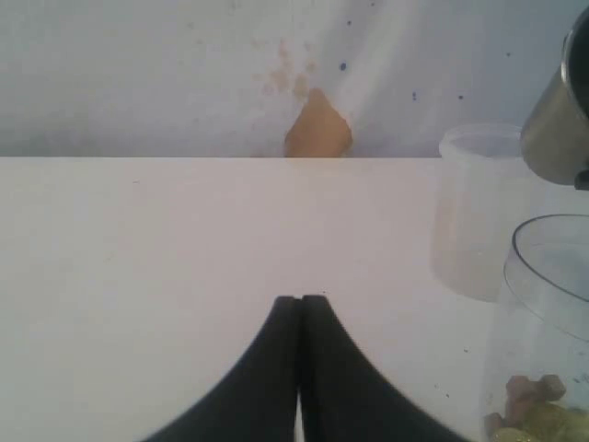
What distance separates the spot at [498, 229] from the camera?
Options: 39.0 centimetres | 71.3 centimetres
39.0 centimetres

i need the depth for the spot at [500, 196]
Options: 183.6 centimetres | 63.6 centimetres | 37.5 centimetres | 108.1 centimetres
37.5 centimetres

Taking 58 centimetres as the threshold, is the spot at [526, 414] beyond it from the camera?
Options: No | Yes
No

How far back from the lens is the spot at [359, 195]?
Options: 59.3 centimetres | 33.1 centimetres | 106.2 centimetres | 190.3 centimetres
59.3 centimetres

Can you see whether the spot at [481, 160] or the spot at [542, 151] is farther from the camera?
Options: the spot at [481, 160] | the spot at [542, 151]
the spot at [481, 160]

Estimate the real-world distance between the spot at [498, 229] and the spot at [481, 160].
Options: 6.8 centimetres | 15.0 centimetres
6.8 centimetres

